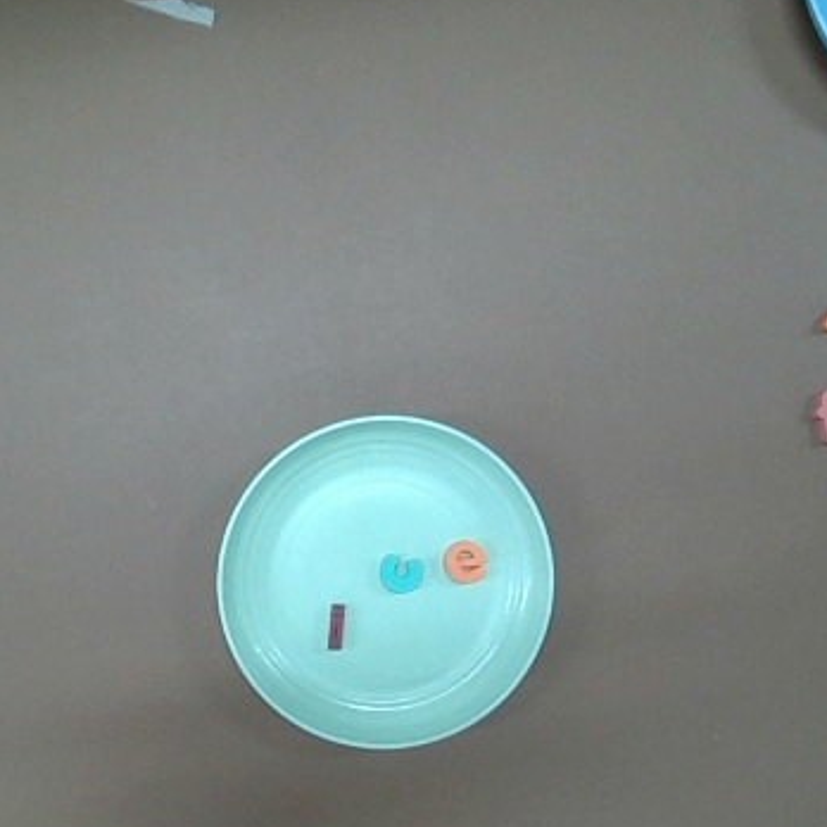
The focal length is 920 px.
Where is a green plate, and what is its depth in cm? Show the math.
Pixel: (433, 647)
Endpoints: (217, 582), (552, 582)
Span in the image = 552 - 217 = 335 px
True span ≈ 19.6 cm
Depth = focal length · true span / span in the image = 920 · 19.6 / 335 = 53.8 cm
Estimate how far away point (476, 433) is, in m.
0.56
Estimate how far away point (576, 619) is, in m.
0.57
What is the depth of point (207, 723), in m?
0.57
